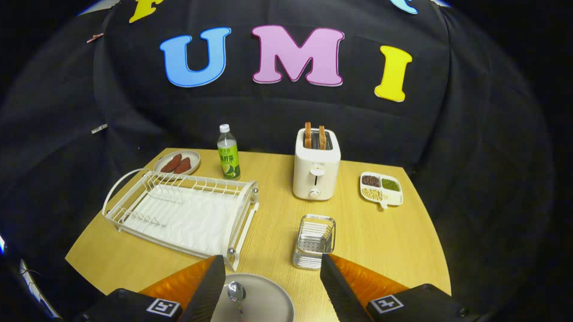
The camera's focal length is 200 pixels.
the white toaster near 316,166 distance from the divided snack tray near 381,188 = 0.269 m
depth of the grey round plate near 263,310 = 0.296 m
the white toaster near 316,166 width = 0.118 m
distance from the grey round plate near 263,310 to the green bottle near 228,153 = 0.486 m
